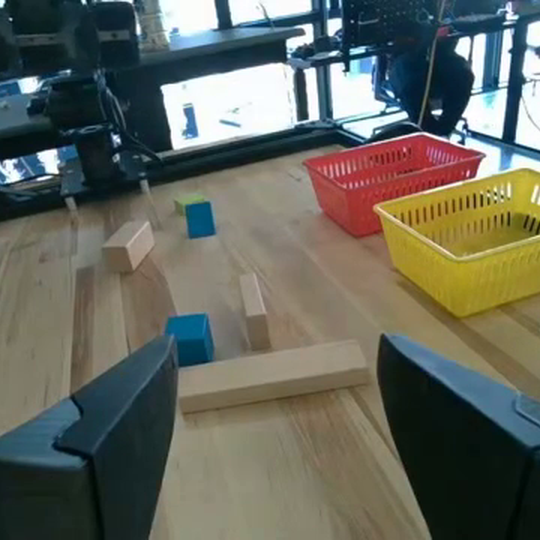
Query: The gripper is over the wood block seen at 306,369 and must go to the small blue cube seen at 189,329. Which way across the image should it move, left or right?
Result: left
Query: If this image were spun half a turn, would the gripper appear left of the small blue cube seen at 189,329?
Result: yes
